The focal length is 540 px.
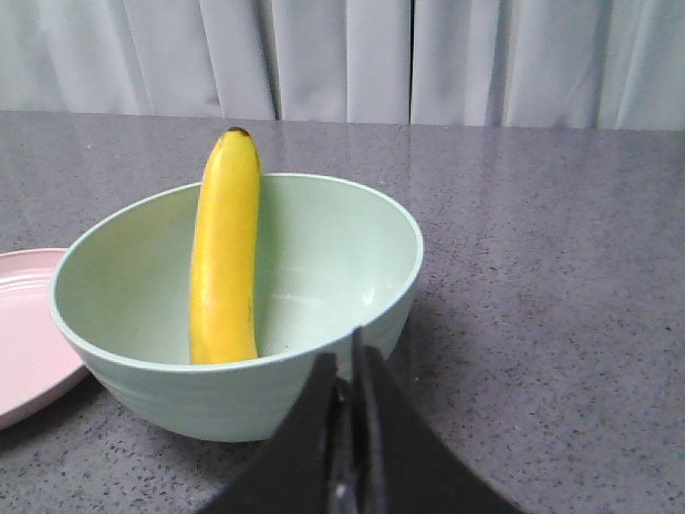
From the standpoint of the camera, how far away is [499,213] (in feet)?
1.732

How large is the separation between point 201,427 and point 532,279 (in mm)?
286

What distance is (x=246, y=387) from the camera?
0.228 m

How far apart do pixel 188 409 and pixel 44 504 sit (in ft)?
0.367

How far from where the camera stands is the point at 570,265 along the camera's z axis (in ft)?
1.465

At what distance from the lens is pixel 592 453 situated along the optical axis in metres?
0.295

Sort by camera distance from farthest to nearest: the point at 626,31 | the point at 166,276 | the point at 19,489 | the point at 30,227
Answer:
the point at 626,31
the point at 30,227
the point at 166,276
the point at 19,489

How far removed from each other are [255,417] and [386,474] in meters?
0.185

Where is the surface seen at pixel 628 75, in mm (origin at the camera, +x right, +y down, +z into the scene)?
(351, -223, 674)

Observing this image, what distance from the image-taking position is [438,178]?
0.601m

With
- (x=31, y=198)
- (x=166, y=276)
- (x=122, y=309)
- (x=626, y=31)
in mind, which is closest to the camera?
(x=122, y=309)

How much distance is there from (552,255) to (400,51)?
38.0 centimetres

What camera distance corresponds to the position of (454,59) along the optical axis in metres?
0.704

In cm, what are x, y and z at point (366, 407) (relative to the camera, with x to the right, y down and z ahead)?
(0.4, 2.4, 8.9)

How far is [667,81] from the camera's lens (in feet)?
2.181

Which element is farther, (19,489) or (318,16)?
(318,16)

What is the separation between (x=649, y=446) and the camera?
29.6cm

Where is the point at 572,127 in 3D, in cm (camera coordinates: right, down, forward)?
(30.2, -17.0, 71.9)

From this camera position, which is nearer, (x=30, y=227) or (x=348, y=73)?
(x=30, y=227)

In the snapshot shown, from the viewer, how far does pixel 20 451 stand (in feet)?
1.016

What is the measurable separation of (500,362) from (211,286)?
0.189m

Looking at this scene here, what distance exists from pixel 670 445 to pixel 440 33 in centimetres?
54.8

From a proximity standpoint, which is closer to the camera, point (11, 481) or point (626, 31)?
point (11, 481)
